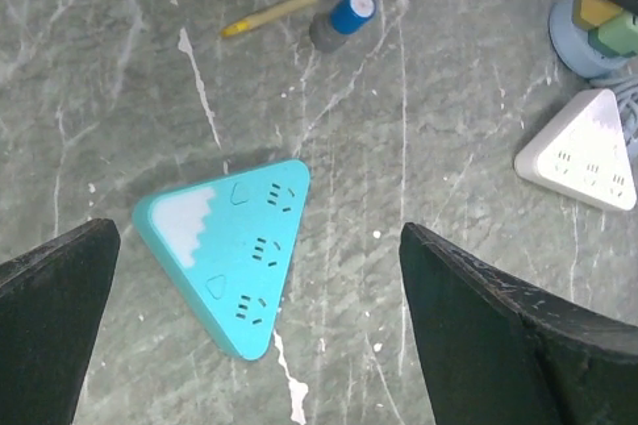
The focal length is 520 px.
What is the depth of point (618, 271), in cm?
57.1
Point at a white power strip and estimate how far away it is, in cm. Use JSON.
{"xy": [578, 158], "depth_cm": 52.2}
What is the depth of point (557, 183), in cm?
51.5
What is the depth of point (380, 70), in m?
0.484
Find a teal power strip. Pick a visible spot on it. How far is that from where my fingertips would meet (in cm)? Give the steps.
Where the fingertips would meet: pixel (281, 239), depth ≈ 14.9 cm
Teal power strip: pixel (221, 236), depth ≈ 35.3 cm
Ahead = object depth - fingertip depth = 35.3 - 14.9 = 20.4 cm
Right of the fingertips ≈ -3.9 cm
Down from the fingertips ≈ 2.3 cm
Straight-line distance = sqrt(ahead^2 + right^2 + down^2) = sqrt(20.4^2 + (-3.9)^2 + 2.3^2) = 20.9 cm
